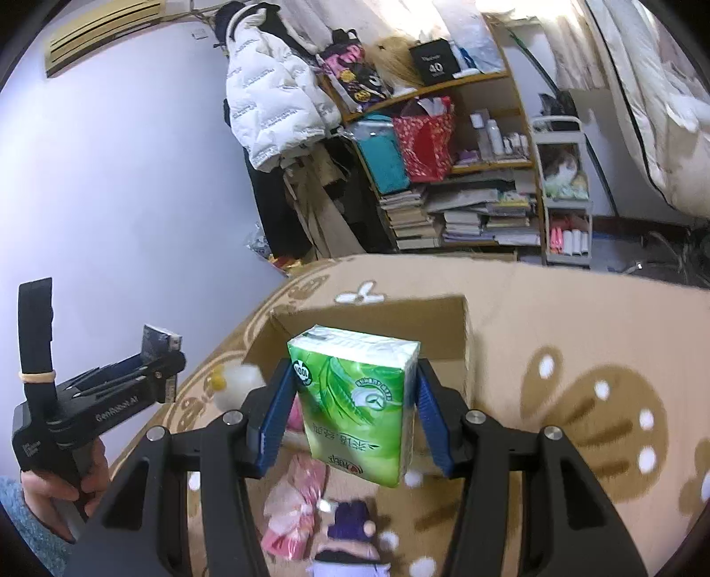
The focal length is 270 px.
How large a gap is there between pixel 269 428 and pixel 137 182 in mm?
1373

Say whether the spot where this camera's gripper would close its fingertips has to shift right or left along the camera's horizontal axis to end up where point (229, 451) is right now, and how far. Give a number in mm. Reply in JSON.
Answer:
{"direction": "left", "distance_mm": 35}

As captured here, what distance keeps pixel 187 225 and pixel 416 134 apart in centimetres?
106.7

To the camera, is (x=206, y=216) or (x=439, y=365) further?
(x=206, y=216)

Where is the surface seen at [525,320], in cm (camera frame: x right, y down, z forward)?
(22.8, 3.5, 31.3)

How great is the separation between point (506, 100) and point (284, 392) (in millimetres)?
1206

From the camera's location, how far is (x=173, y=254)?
3.505ft

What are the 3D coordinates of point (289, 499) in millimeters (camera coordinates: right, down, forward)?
(-69, 221, 230)

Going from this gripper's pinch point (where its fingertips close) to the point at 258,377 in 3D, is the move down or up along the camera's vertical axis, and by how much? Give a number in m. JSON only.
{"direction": "down", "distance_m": 0.050}

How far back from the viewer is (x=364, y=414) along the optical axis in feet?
0.34

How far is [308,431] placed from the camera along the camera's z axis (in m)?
0.12

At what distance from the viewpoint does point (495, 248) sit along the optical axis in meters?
1.03

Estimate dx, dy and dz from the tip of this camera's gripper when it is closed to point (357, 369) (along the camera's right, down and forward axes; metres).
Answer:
(0.000, -0.008, -0.030)

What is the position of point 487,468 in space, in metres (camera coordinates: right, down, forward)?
(0.035, 0.045, 0.054)

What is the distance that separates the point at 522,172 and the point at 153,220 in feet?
5.09

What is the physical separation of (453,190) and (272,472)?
1.11 meters

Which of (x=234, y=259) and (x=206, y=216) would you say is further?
(x=234, y=259)

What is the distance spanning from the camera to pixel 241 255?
4.304ft

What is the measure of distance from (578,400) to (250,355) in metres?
0.38

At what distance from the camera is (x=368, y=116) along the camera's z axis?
0.91 meters

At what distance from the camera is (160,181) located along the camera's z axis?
0.96m

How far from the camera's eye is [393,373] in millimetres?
94

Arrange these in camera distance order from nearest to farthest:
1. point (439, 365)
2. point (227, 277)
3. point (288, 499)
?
point (288, 499)
point (439, 365)
point (227, 277)

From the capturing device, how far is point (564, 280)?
1.093ft

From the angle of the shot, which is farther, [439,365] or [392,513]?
[439,365]

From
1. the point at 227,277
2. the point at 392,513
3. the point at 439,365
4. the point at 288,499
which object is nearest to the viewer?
the point at 392,513

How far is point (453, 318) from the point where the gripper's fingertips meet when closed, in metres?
0.16
